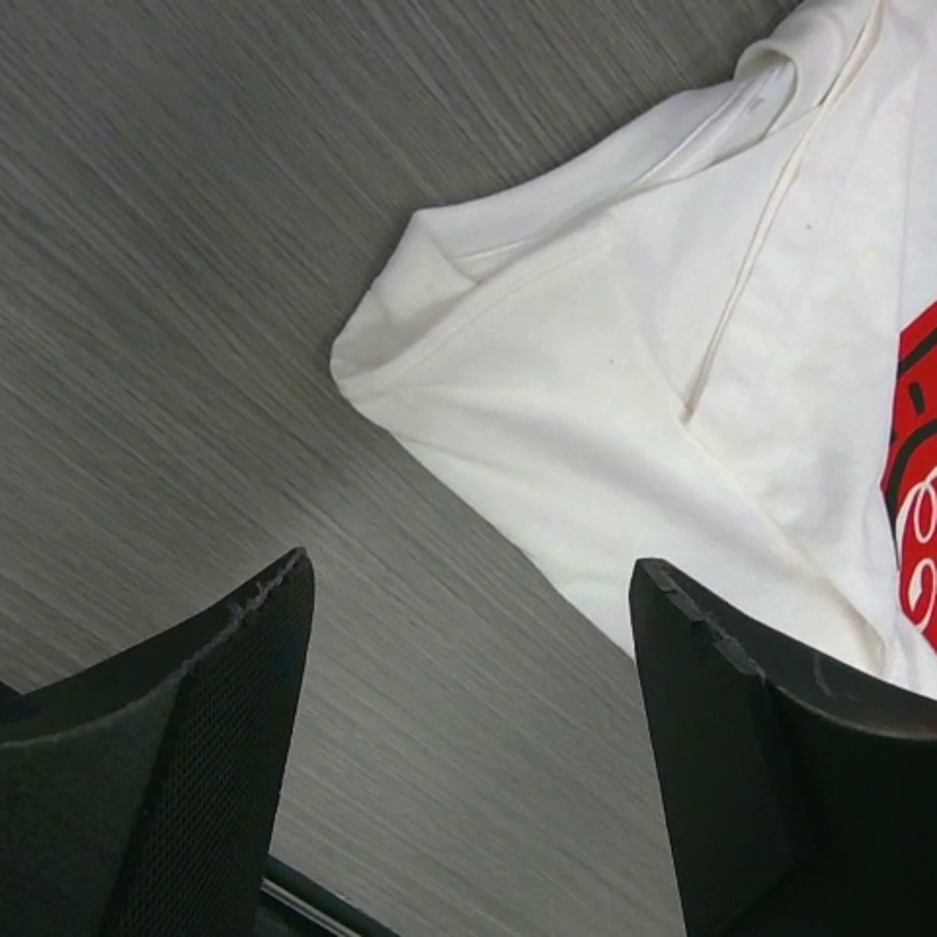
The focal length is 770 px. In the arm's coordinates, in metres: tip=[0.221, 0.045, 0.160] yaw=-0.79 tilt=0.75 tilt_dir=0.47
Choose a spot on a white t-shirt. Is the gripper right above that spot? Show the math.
White t-shirt: at (787, 346)
Spot straight below the gripper: (372, 455)
Offset right in the picture ≈ 0.175 m
Offset up in the picture ≈ 0.042 m
Picture right, in the arm's axes = (cos(yaw), sin(yaw)) = (cos(-0.79), sin(-0.79)) = (0.704, -0.710)
Picture up, in the arm's axes = (-sin(yaw), cos(yaw)) = (0.710, 0.704)
Move = offset right × picture right + offset up × picture up = 0.175 × (0.704, -0.710) + 0.042 × (0.710, 0.704) = (0.153, -0.095) m
Target = tip + move = (0.221, 0.045) + (0.153, -0.095) = (0.374, -0.050) m
Distance to move = √(0.153² + (-0.095)²) = 0.180 m
Lined up (within 0.02 m)? 0.180 ≥ 0.02, so no
